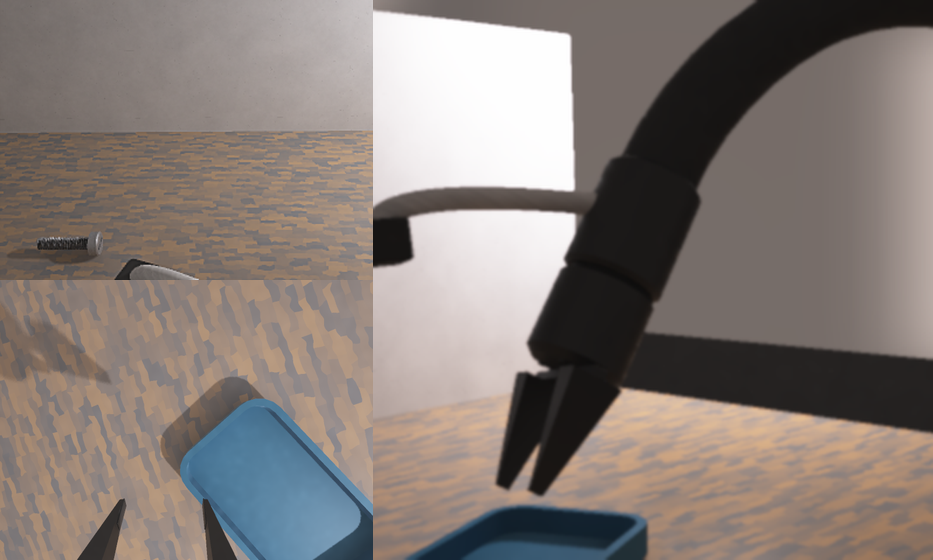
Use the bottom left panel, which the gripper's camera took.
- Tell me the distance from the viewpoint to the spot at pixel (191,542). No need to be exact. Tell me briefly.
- 22 centimetres, roughly.
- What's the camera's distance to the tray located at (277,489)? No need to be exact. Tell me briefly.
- The tray located at (277,489) sits about 20 centimetres away.
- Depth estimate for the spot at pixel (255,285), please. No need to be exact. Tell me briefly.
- That's 20 centimetres.
